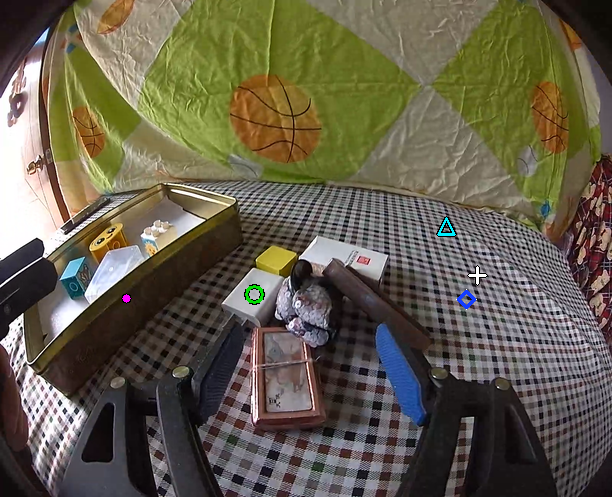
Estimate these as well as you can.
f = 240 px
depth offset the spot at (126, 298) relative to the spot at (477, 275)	-8.1 cm
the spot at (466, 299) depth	20.4 cm
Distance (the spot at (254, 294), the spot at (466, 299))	20.9 cm
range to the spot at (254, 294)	18.3 cm
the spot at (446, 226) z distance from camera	31.3 cm
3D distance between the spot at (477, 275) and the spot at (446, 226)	10.8 cm
